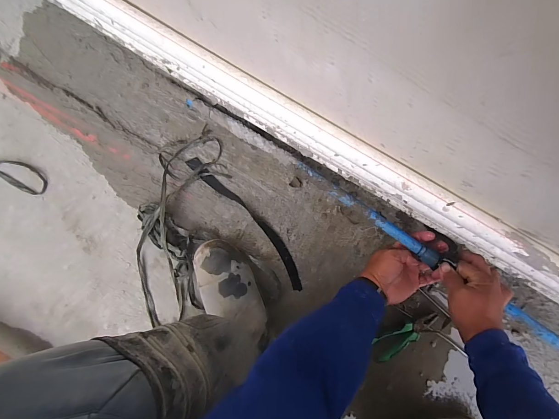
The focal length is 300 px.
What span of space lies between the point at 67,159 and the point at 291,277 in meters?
0.555

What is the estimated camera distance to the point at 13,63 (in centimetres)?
66.0

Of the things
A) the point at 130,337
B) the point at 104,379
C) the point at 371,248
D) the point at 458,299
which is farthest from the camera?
the point at 371,248

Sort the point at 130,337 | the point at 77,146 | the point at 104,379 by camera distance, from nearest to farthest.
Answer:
the point at 104,379
the point at 130,337
the point at 77,146

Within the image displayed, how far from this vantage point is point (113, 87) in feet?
2.111

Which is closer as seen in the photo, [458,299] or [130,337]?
[130,337]

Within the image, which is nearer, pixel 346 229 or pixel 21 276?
pixel 346 229

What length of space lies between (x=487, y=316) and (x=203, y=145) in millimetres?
575

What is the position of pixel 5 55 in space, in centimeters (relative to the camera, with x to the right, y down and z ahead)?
(-56.6, -31.8, 66.5)

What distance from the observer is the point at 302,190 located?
0.616 metres

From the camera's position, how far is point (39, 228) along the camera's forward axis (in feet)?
2.329

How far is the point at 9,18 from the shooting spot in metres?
0.667

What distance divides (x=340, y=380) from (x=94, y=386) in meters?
0.255

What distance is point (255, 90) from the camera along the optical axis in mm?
347

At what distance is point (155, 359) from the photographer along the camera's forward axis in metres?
0.360

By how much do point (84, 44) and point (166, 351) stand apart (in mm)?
629

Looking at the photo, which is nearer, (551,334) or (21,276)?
(551,334)

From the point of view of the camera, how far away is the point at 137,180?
0.662 meters

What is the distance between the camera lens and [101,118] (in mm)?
647

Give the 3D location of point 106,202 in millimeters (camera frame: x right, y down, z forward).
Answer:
(-378, -13, 679)

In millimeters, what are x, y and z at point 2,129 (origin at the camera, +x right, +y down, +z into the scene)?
(-608, -175, 695)

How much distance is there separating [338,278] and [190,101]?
46.2 centimetres

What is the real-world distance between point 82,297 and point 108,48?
542 millimetres
